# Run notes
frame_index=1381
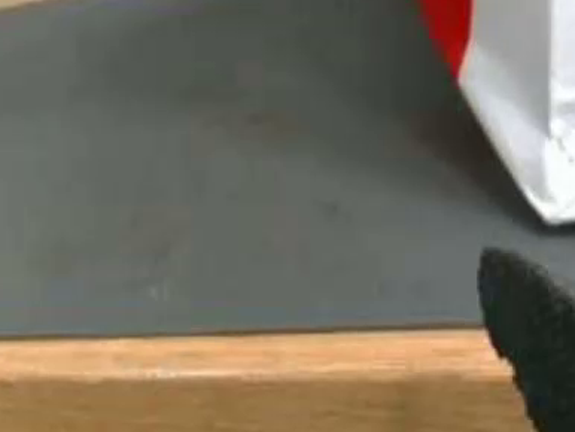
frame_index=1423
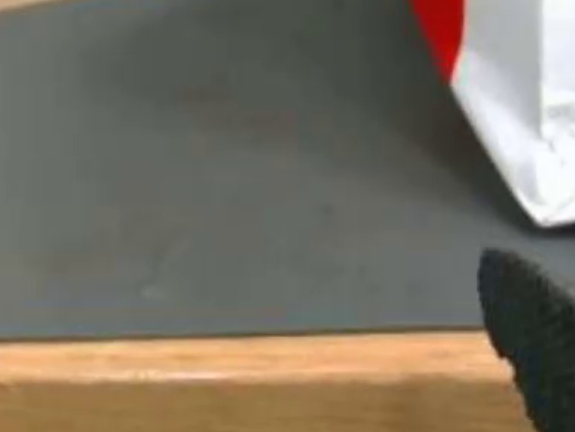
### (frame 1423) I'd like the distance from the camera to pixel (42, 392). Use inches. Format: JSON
{"answer_in": 8.4}

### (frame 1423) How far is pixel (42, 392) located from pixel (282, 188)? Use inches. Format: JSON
{"answer_in": 4.3}

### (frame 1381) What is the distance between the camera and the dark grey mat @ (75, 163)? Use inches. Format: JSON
{"answer_in": 12.7}

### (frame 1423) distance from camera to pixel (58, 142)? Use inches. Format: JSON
{"answer_in": 13.6}

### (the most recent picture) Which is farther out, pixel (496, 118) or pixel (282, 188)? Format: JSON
{"answer": "pixel (282, 188)"}

